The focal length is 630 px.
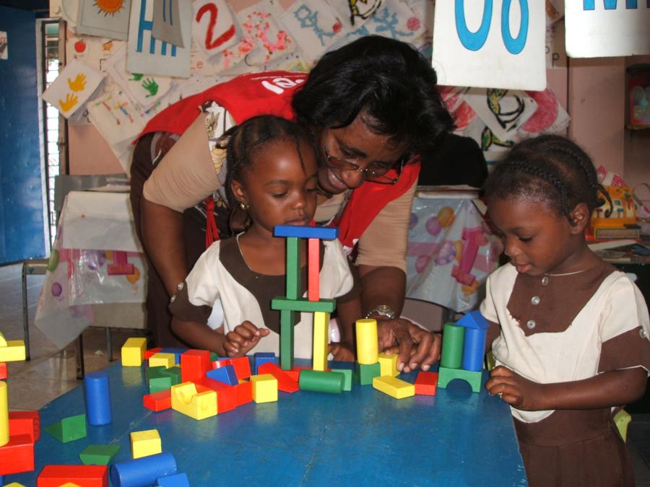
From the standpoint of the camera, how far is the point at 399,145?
4.47 ft

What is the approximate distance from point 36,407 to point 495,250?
6.51 feet

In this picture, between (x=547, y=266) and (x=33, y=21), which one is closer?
(x=547, y=266)

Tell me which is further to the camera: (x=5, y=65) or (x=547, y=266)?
(x=5, y=65)

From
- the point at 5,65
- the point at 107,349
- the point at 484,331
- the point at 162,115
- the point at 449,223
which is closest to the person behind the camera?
the point at 484,331

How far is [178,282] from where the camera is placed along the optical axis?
1519mm

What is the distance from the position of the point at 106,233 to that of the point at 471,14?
200cm

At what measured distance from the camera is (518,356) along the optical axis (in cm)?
130

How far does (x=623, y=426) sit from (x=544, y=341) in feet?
0.88

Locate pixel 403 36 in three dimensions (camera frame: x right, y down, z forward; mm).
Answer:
(440, -1163, 3557)

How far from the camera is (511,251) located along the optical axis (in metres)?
1.28

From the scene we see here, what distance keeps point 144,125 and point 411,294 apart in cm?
207

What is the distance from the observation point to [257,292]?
1408 mm

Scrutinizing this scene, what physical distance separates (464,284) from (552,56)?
5.11 ft

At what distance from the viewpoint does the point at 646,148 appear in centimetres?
342

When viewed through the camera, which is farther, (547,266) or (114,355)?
(114,355)

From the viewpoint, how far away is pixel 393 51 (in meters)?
1.35

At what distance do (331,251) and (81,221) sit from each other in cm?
171

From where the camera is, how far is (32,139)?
607 centimetres

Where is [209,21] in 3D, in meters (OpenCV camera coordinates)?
(-0.68, -1.31, 3.75)

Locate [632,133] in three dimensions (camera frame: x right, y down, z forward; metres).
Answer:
(1.67, -0.60, 3.44)

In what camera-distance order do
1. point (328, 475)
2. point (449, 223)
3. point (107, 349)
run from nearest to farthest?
1. point (328, 475)
2. point (449, 223)
3. point (107, 349)

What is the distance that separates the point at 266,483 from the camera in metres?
0.73
